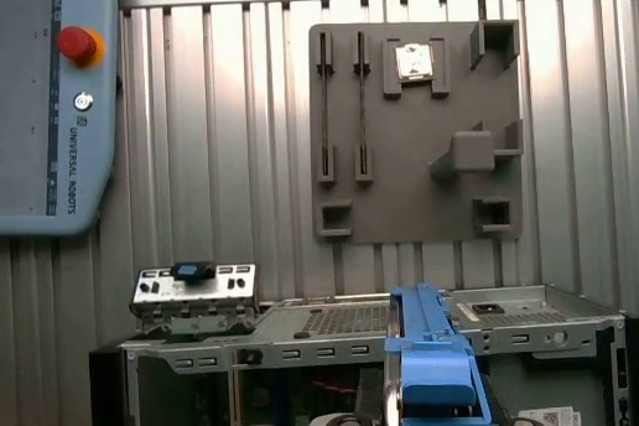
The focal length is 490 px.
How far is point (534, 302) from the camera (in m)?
0.472
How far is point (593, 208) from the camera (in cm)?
49.5
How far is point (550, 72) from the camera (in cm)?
49.9
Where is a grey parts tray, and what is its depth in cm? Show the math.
Location: (417, 144)
Endpoints: (414, 24), (418, 241)
Size in the image = sqrt((418 - 414)^2 + (241 - 24)^2) = 217 px
True size: about 21.4 cm
Depth = focal length * true size / size in the image = 490 * 21.4 / 217 = 48.3 cm
